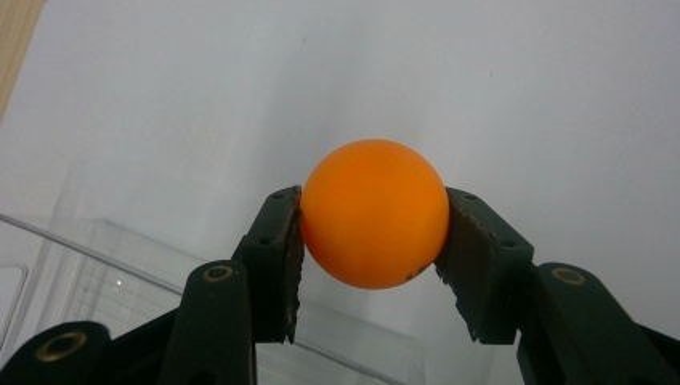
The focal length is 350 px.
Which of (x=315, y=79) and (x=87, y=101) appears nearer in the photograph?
(x=315, y=79)

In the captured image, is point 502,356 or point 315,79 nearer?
point 502,356

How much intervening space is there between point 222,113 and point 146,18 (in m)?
0.114

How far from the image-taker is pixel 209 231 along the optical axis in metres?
0.246

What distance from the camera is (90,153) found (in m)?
0.278

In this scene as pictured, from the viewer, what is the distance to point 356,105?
0.765ft

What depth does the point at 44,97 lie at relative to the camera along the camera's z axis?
296 millimetres

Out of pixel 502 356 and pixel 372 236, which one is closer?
pixel 372 236

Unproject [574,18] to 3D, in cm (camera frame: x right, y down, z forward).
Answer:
(14.2, -10.6, 20.9)

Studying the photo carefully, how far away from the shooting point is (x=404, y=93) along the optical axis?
0.744 feet

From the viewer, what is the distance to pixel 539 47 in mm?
211

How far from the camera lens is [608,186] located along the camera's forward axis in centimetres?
19.6

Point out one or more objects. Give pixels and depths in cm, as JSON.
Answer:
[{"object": "ball", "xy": [372, 214], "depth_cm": 7.4}]

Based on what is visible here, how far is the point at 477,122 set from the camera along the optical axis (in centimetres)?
21.5

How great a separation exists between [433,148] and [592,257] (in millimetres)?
108

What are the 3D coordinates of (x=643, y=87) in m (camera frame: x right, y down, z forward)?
(0.173, -0.060, 0.197)

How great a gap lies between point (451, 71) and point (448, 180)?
0.070 meters

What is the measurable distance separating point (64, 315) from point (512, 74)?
358mm
